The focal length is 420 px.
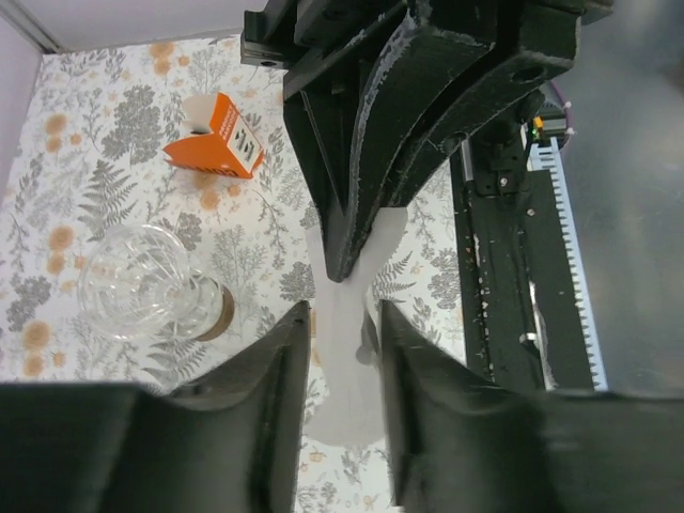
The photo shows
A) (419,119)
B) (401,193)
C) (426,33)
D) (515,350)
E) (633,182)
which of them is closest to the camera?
(426,33)

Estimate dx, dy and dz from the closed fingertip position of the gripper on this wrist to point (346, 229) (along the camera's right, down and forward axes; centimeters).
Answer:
(0.1, -3.0, 1.0)

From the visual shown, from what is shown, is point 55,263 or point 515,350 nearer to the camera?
point 515,350

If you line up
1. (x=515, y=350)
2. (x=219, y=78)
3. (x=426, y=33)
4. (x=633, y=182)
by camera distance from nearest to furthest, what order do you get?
(x=426, y=33) < (x=515, y=350) < (x=633, y=182) < (x=219, y=78)

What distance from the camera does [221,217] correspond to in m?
0.608

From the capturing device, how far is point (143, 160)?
656mm

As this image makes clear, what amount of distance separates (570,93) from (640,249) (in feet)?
0.797

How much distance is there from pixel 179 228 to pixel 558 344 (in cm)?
53.2

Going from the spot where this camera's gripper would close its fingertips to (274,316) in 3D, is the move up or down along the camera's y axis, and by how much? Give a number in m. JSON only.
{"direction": "down", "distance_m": 0.059}

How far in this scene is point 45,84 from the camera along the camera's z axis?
733 mm

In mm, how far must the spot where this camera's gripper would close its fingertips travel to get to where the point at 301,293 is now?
415

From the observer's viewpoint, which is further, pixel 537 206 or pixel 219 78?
pixel 219 78

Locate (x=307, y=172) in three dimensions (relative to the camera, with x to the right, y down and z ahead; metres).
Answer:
(-0.017, -0.036, 0.175)

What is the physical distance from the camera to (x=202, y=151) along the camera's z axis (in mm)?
541

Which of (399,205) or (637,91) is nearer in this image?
(399,205)

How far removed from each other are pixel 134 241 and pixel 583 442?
1.334 feet

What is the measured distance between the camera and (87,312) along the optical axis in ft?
1.174

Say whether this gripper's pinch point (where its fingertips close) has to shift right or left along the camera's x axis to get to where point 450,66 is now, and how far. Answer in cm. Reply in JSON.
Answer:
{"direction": "right", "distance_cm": 2.7}

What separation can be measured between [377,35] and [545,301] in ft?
1.578

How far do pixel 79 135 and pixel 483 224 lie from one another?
2.163 ft

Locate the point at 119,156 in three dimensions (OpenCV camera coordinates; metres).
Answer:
(-0.367, -0.162, 0.665)

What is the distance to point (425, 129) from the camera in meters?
0.127

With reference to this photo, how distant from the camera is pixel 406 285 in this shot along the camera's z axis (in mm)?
544

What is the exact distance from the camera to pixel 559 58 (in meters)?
0.100

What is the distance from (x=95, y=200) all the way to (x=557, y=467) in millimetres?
745

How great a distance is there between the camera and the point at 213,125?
0.497m

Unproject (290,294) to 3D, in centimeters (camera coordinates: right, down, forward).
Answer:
(-7.8, 4.9, 56.0)
